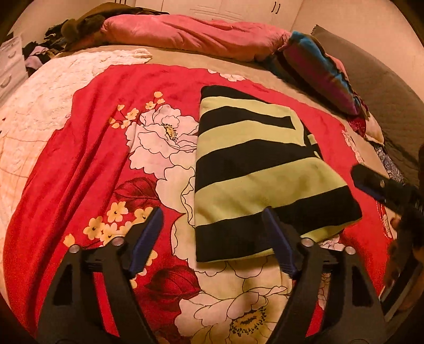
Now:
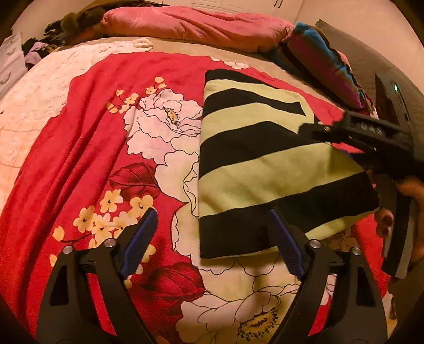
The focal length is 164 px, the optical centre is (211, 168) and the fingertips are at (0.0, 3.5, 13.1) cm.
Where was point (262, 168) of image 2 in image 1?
[250, 184]
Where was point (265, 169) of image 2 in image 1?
[253, 185]
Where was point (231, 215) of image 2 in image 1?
[222, 225]
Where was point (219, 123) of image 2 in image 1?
[213, 141]
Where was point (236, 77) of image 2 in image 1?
[230, 93]
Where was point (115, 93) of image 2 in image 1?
[117, 108]
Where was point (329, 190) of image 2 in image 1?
[312, 203]
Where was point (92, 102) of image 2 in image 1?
[95, 117]
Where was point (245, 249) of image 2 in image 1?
[236, 253]
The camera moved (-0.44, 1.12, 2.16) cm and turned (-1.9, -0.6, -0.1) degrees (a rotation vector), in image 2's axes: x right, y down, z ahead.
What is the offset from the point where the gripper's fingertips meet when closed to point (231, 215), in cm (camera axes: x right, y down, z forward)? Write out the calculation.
Same point in image 1: (222, 225)
Lens distortion: small
Corrected for the turn = (222, 225) rotated by (1.9, 0.6, 0.1) degrees = (224, 219)
Disparity in x = 224 - 231 = -7 px, too small to triangulate
Estimated depth ≈ 13.1 cm
Right of the camera = (x - centre x) · depth / focal length = (231 - 211) · 13.1 / 164 = 1.6 cm
Down from the camera = (y - centre y) · depth / focal length = (215 - 168) · 13.1 / 164 = 3.8 cm
Offset = (right, down, depth) - fingertips = (1.6, 3.8, 13.1) - (0.0, 3.5, 13.1) = (1.6, 0.3, 0.0) cm
Would the fingertips close on that exact spot? yes
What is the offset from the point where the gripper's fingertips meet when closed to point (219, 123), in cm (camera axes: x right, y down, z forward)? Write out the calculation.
Same point in image 1: (213, 141)
Lens distortion: too large to triangulate
Estimated depth ≈ 17.2 cm
Right of the camera ≈ 0.8 cm
Down from the camera ≈ -4.9 cm
Offset = (right, down, depth) - fingertips = (0.8, -4.9, 17.2) - (0.0, 3.5, 13.1) = (0.8, -8.4, 4.1) cm
Would the fingertips close on that exact spot? no
